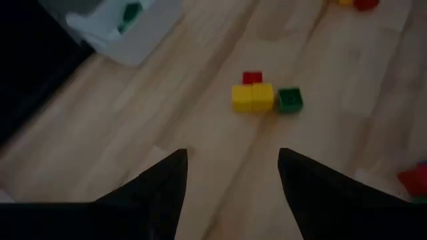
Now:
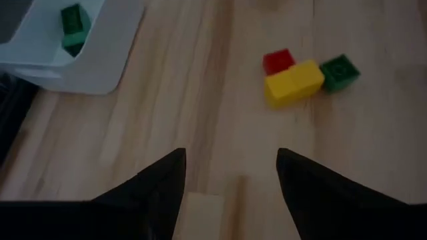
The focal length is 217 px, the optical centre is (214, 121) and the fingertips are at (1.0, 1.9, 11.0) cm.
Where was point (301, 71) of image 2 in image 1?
[260, 88]
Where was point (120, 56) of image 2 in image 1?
[150, 44]
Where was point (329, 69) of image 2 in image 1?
[284, 94]
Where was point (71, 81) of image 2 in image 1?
[114, 51]
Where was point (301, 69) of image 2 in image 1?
[260, 87]
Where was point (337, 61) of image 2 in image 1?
[292, 91]
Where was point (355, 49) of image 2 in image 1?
[316, 87]
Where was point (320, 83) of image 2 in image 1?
[271, 101]
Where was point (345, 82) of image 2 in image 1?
[290, 108]
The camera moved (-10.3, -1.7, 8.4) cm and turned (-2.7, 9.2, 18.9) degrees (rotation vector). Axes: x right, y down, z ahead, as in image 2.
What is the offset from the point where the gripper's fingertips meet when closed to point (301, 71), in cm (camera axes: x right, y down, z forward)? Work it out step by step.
In image 1: (260, 88)
Lens distortion: small
Corrected for the turn = (260, 88) rotated by (2.7, -9.2, -18.9) degrees = (211, 71)
Disparity in x = 211 - 301 = -90 px
Pixels from centre = 211 - 214 = -3 px
Depth = (focal length * move right - pixels from centre * move ahead) / disparity = (217 * (-10.3) - (-3) * 8.4) / (-90) = (-2235.1 - (-25.2)) / (-90) = -2209.9 / (-90) = 24.6 cm
Right of the camera = (x - centre x) * depth / focal length = (301 - 214) * 24.6 / 217 = 9.9 cm
Down from the camera = (y - centre y) * depth / focal length = (71 - 121) * 24.6 / 217 = -5.7 cm
From the fingertips = (right, down, depth) - fingertips = (9.9, -5.7, 24.6) - (1.0, 1.9, 11.0) = (8.9, -7.6, 13.6) cm
Between the fingers? no
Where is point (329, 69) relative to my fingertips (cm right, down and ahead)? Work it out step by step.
In image 1: (284, 94)
Lens distortion: small
Corrected for the turn = (284, 94) rotated by (2.7, -9.2, -18.9) degrees = (234, 70)
Disparity in x = 234 - 329 = -95 px
Pixels from centre = 234 - 214 = 20 px
Depth = (focal length * move right - pixels from centre * move ahead) / disparity = (217 * (-10.3) - 20 * 8.4) / (-95) = (-2235.1 - 168) / (-95) = -2403.1 / (-95) = 25.3 cm
Right of the camera: about 13.5 cm
Down from the camera: about -6.3 cm
From the fingertips = (right, down, depth) - fingertips = (13.5, -6.3, 25.3) - (1.0, 1.9, 11.0) = (12.5, -8.2, 14.3) cm
Between the fingers? no
